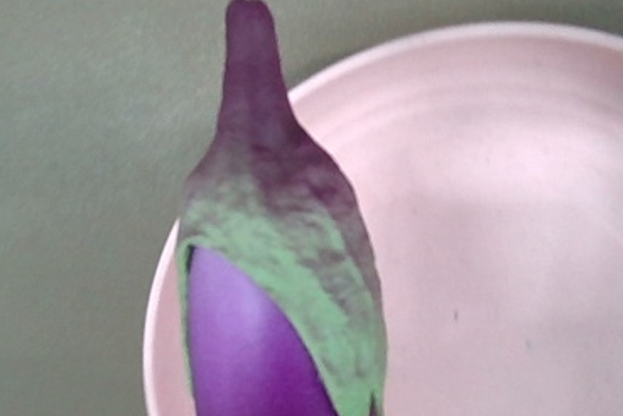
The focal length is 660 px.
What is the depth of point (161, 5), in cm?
19.0
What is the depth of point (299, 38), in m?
0.189
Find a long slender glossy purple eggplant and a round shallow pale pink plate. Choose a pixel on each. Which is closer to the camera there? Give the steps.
Long slender glossy purple eggplant: pixel (281, 284), depth: about 10.1 cm
Round shallow pale pink plate: pixel (622, 301), depth: about 19.7 cm
Comparison: 10.1 < 19.7
Closer to the camera: long slender glossy purple eggplant
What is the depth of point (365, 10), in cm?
18.5
